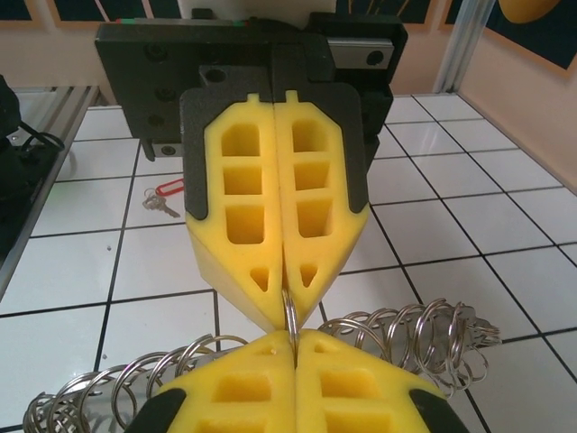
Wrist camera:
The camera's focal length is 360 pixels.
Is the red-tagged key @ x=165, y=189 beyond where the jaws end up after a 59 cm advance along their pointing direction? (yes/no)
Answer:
no
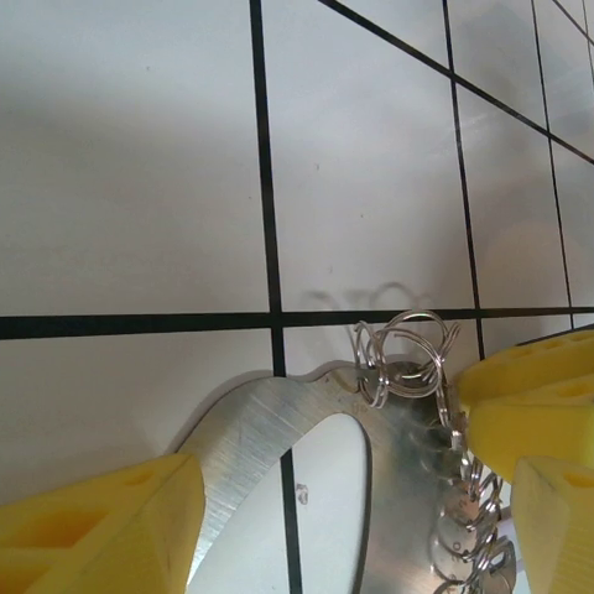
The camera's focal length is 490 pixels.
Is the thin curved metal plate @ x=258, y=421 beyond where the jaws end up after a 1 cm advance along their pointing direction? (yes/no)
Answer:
yes
